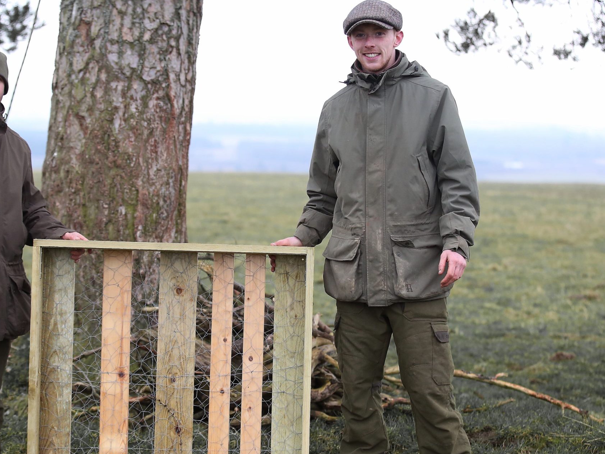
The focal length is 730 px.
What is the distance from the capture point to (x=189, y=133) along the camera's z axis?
4.82 m

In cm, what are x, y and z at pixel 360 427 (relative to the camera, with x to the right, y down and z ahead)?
(26, 91, 335)

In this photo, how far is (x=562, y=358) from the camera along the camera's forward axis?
7.10 meters

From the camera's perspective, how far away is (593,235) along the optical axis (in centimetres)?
1968

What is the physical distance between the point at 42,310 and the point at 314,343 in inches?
81.6

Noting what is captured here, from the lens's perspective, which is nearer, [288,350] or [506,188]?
[288,350]

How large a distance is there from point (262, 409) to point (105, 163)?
1802 mm

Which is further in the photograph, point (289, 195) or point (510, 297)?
point (289, 195)

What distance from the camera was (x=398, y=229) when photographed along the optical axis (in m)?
3.16

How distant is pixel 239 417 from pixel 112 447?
3.84ft

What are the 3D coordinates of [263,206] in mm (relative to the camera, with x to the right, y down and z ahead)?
(-1479, -772, 27544)

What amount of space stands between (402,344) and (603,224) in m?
21.3

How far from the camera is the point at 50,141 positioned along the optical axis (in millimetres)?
4776

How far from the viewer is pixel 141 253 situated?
184 inches

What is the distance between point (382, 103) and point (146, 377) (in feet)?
6.86

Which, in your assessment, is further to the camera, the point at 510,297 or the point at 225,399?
the point at 510,297

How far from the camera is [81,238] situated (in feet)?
11.0

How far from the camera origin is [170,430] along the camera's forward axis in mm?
3204

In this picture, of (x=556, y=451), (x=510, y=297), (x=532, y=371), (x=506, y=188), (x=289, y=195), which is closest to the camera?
(x=556, y=451)

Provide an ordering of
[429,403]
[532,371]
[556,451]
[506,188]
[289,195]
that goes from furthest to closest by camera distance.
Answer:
[506,188] > [289,195] > [532,371] > [556,451] > [429,403]

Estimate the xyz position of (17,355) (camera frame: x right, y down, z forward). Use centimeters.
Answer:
(-204, 92, 520)

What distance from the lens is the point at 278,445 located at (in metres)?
3.22

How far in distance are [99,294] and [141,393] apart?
70 centimetres
